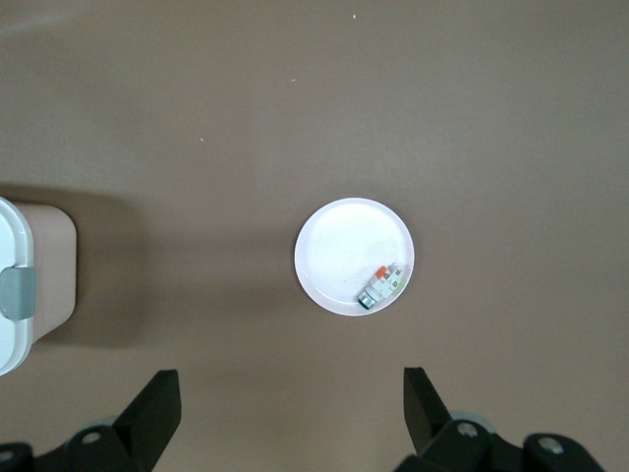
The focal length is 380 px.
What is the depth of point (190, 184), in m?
0.60
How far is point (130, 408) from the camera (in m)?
0.12
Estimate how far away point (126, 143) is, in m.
0.59
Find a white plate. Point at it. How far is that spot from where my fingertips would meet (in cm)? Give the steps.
Where the fingertips would meet: pixel (291, 376), depth ≈ 16.4 cm
White plate: pixel (355, 236), depth ≈ 59.9 cm
Ahead = object depth − fingertip depth = 59.9 − 16.4 = 43.5 cm
Right of the fingertips ≈ 7.1 cm
Down from the fingertips ≈ -6.1 cm
Straight-line distance = √(ahead² + right² + down²) = √(43.5² + 7.1² + (-6.1)²) = 44.5 cm
